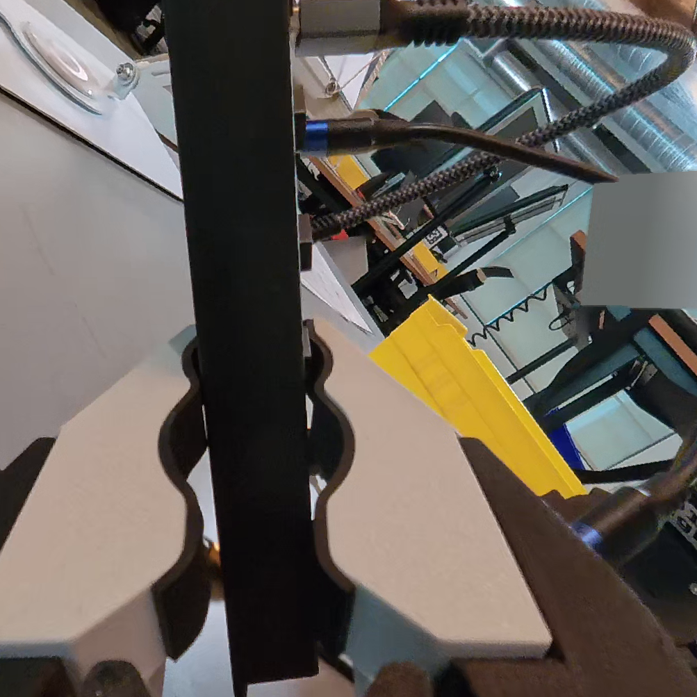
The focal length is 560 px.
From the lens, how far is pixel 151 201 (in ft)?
1.265

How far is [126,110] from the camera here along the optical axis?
463 millimetres

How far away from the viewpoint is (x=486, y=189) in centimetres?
146.9

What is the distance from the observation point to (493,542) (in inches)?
3.08

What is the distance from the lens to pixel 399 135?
130mm

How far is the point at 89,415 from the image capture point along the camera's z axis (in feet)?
0.301

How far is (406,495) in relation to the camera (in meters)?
0.084

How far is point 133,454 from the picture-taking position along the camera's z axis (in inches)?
3.34

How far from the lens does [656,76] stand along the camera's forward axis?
16.2 cm
